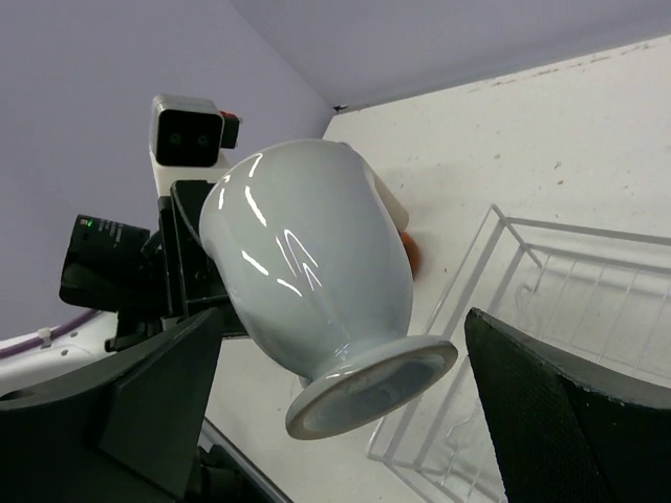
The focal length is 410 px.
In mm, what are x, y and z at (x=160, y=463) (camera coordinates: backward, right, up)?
(-99, -44, -50)

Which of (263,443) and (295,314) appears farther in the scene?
(263,443)

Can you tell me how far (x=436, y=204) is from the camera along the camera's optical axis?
0.616 meters

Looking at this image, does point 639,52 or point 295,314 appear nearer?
point 295,314

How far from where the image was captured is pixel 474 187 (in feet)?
1.913

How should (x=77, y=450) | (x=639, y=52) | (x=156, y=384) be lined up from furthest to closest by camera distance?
(x=639, y=52) → (x=156, y=384) → (x=77, y=450)

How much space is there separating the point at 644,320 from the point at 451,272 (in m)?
0.218

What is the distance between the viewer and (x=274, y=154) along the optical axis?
155mm

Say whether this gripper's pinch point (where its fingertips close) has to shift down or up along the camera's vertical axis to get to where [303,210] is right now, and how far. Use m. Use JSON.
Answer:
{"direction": "up", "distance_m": 0.034}

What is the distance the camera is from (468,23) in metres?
0.624

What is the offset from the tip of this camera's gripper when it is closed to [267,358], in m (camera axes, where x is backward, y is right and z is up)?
(-0.565, -0.130, -0.157)

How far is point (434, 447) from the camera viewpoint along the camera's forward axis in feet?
1.477

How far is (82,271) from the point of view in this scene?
292 millimetres

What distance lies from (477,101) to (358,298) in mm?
627

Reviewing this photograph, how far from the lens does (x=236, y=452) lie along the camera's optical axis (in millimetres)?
654

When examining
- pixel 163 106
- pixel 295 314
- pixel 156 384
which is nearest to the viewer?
pixel 156 384

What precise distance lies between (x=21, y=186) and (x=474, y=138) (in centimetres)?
70.6

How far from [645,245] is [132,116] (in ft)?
2.582

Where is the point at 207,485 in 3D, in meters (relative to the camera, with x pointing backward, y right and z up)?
(-0.544, -0.182, -0.303)

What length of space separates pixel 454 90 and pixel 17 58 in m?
0.692

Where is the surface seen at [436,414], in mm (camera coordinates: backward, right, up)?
(-467, 105, -178)

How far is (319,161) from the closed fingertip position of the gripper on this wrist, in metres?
0.054

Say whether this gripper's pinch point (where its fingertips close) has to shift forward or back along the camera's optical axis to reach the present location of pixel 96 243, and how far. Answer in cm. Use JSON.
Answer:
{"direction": "forward", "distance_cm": 14.3}

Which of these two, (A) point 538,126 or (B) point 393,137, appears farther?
(B) point 393,137

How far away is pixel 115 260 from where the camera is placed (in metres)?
0.297

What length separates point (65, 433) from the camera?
6.5 cm

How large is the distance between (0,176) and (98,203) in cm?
13.4
